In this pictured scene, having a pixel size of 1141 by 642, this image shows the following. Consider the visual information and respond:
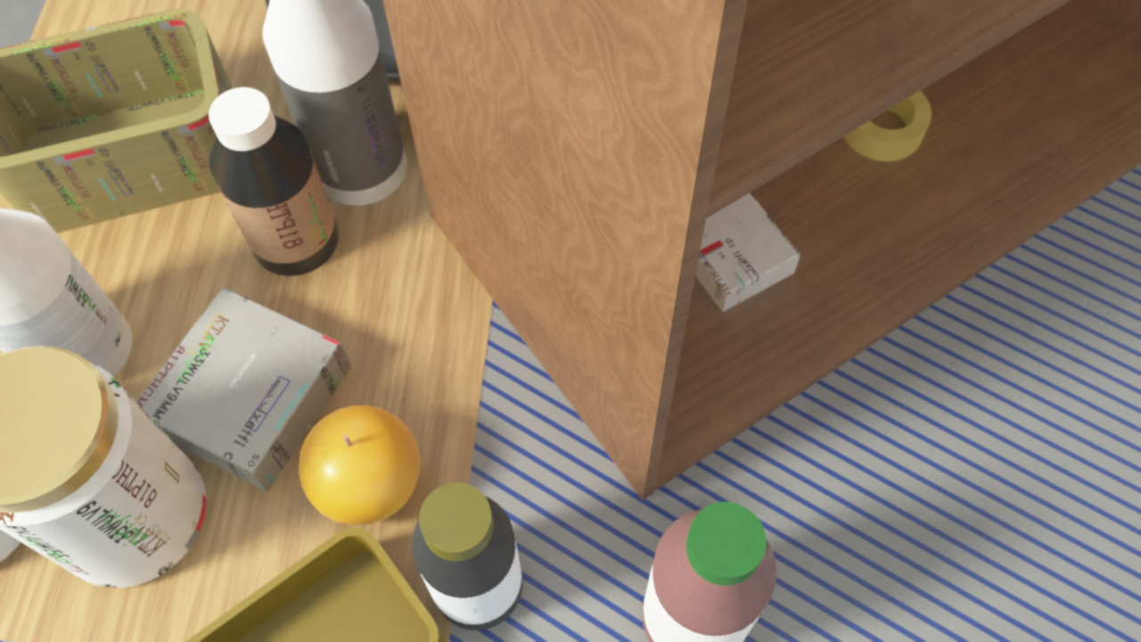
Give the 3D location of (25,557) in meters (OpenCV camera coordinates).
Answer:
(-0.282, 0.123, 0.545)

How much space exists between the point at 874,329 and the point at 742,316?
74 millimetres

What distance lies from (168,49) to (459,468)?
32.3 centimetres

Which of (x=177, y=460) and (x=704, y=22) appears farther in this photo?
(x=177, y=460)

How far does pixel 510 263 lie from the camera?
0.536 m

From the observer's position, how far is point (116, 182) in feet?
2.025

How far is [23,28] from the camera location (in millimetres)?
1031

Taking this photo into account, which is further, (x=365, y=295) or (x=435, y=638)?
(x=365, y=295)

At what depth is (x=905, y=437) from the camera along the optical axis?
573 millimetres

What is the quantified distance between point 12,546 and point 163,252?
0.187 m

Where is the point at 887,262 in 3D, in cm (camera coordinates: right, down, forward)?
(18.6, -3.4, 61.6)

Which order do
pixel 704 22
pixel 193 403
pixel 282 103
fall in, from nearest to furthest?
pixel 704 22 → pixel 193 403 → pixel 282 103

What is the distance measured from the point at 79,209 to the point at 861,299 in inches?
18.25

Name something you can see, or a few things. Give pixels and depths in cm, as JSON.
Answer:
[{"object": "bin", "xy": [104, 99], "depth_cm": 67.0}, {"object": "bottle", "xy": [468, 556], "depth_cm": 43.9}]

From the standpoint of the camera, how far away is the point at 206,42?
62.3 cm

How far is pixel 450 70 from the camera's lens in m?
0.453

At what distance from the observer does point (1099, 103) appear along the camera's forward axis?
671mm

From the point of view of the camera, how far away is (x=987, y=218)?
630 mm
